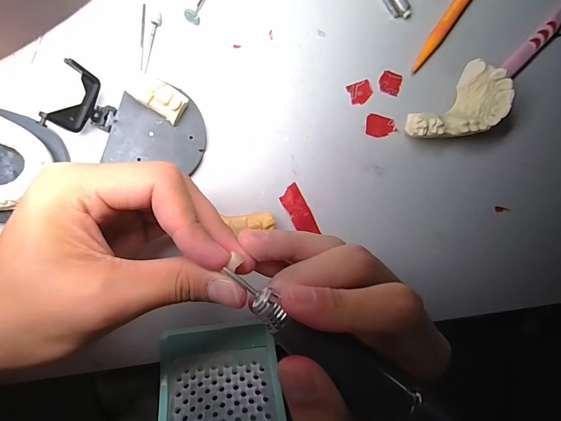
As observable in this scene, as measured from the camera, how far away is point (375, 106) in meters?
0.237

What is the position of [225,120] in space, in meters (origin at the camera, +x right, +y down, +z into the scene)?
(-0.040, -0.064, 0.225)

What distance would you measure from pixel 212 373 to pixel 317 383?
4.20 inches

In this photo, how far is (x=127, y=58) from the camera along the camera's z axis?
207 millimetres

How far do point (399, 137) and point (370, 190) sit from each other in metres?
0.043

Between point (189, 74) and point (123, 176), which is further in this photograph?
point (189, 74)

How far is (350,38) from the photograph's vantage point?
234 mm

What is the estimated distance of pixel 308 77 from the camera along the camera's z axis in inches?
9.02

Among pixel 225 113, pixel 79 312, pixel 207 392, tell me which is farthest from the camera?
pixel 225 113

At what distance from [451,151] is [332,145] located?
9.0cm

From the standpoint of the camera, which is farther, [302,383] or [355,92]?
[355,92]

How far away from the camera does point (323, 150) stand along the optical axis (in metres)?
0.232

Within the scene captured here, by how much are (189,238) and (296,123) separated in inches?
5.21

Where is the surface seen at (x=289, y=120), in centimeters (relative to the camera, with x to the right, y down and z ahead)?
(0.6, -6.4, 22.9)

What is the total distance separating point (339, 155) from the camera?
0.233 metres

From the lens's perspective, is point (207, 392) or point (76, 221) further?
point (207, 392)

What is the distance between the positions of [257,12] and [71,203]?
0.600 ft

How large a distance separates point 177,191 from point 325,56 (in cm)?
16.1

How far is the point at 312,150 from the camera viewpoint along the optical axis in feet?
0.757

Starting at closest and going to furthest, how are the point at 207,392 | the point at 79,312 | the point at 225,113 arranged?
the point at 79,312
the point at 207,392
the point at 225,113

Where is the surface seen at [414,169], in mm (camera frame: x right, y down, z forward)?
(97, -30, 246)

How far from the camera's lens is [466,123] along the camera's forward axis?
0.725 feet

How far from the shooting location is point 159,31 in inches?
8.34
